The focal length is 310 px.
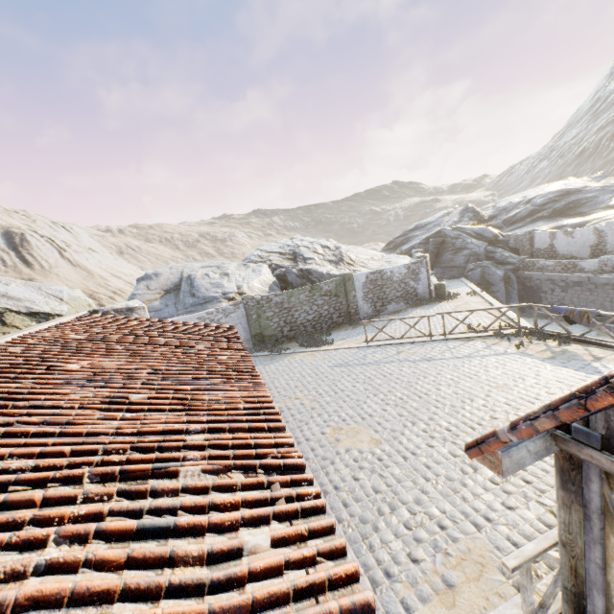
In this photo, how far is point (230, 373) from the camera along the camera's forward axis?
5.21m

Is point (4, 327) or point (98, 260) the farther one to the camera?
point (98, 260)

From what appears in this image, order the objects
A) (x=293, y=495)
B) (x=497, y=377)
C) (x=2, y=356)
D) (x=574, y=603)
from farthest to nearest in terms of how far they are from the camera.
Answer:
(x=497, y=377) > (x=2, y=356) > (x=574, y=603) > (x=293, y=495)

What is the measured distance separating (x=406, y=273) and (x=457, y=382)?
1180cm

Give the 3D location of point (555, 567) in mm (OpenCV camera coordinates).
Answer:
(3564, 3728, 4395)

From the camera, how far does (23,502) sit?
2086mm

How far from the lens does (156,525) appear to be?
2.00 m

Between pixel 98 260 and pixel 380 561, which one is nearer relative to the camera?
pixel 380 561

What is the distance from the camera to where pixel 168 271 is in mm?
22172

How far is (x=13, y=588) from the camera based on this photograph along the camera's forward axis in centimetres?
154

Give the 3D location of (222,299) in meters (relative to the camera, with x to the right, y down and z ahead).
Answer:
(-5.02, -0.43, 18.14)

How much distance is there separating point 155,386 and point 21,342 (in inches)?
121

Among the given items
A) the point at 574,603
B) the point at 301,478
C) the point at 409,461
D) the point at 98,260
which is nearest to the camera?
the point at 301,478

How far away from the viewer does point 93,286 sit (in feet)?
113

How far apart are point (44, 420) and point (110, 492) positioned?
1.37 m

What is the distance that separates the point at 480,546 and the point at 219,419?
4.71 m

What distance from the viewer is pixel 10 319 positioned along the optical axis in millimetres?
12445

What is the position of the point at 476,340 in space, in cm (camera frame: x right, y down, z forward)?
(722, 141, 1309)

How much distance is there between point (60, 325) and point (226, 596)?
292 inches

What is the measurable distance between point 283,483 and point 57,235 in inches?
2138

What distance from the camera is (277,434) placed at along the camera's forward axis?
3.46 meters

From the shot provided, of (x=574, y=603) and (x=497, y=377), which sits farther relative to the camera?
(x=497, y=377)

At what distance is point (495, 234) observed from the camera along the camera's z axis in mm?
28438
